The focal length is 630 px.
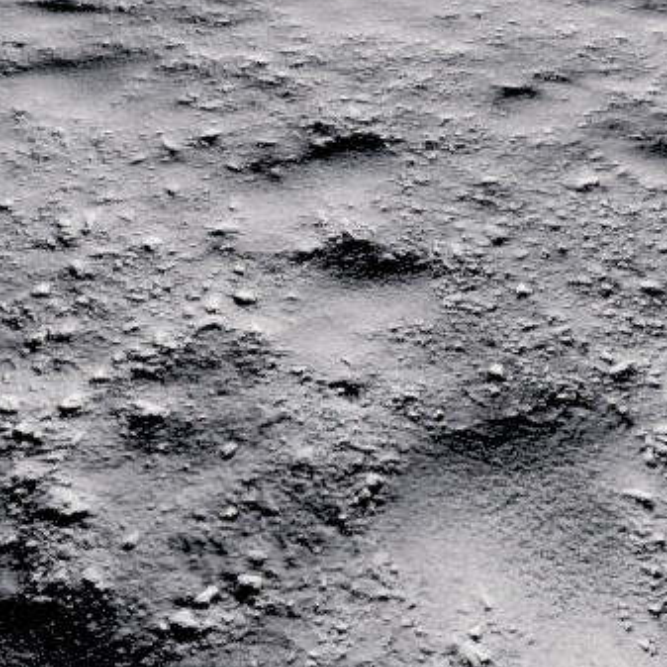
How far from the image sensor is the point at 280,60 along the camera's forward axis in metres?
4.63

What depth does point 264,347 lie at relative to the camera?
2.82 metres

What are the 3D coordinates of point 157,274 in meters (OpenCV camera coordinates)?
(-0.84, -0.31, 3.15)

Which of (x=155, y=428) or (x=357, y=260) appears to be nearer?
(x=155, y=428)

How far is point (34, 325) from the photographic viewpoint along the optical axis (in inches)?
117

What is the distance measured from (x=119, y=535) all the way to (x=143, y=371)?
69 centimetres

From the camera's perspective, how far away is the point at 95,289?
309 centimetres

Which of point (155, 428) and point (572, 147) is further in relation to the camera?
point (572, 147)

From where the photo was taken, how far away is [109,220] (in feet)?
11.3

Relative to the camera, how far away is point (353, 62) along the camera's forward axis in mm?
4576

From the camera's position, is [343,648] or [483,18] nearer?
[343,648]

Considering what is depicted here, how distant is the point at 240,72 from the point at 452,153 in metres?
1.80

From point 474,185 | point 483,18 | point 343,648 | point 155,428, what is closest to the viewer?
point 343,648

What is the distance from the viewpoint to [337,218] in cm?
337

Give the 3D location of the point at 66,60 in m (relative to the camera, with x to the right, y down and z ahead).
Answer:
(-1.98, -2.05, 4.71)

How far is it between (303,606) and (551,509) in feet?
2.93

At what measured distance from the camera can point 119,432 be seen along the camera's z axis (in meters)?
2.58

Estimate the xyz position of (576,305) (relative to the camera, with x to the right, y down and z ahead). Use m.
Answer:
(1.15, -0.14, 2.88)

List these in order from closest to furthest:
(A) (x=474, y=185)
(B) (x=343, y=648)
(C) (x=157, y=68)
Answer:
(B) (x=343, y=648) → (A) (x=474, y=185) → (C) (x=157, y=68)

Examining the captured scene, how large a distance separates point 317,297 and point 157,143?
5.58ft

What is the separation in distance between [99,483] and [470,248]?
6.39ft

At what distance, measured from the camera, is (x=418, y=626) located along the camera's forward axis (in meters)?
2.07

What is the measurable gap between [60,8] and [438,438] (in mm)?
5050
